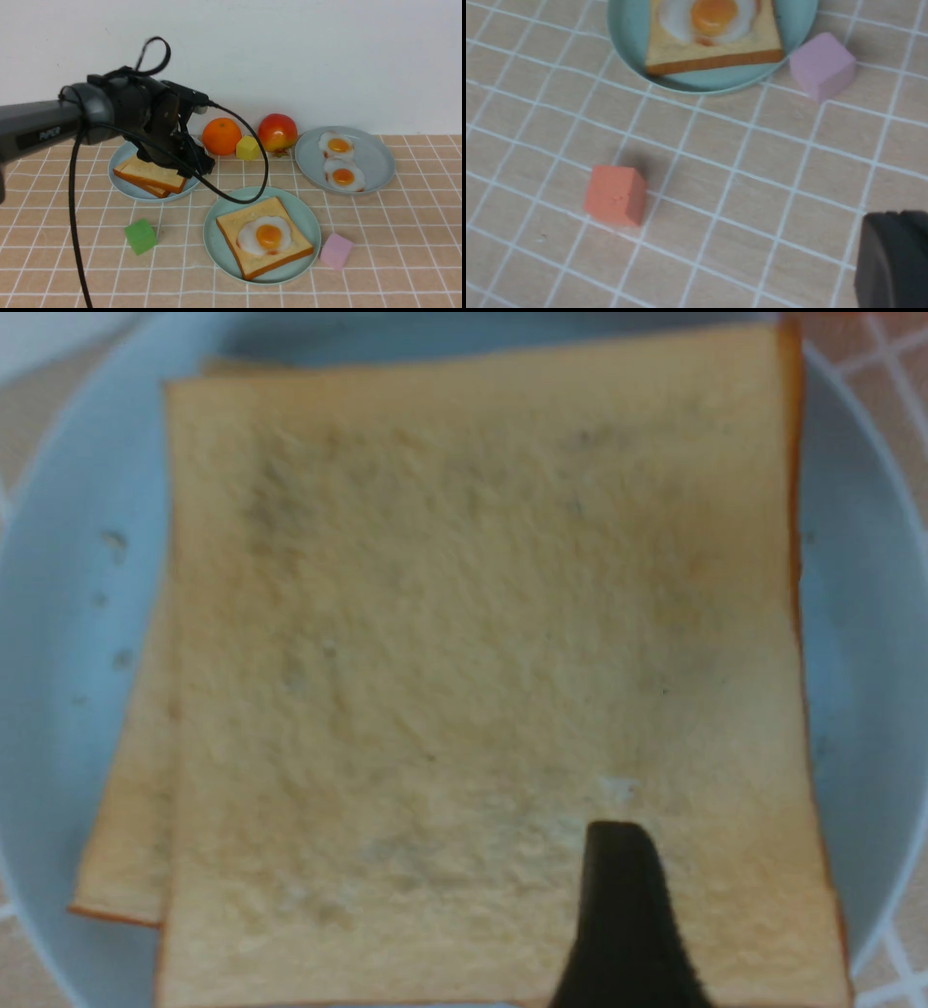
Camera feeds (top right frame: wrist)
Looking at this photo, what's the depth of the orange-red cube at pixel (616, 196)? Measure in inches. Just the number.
16.0
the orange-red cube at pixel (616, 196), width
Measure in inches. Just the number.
1.9
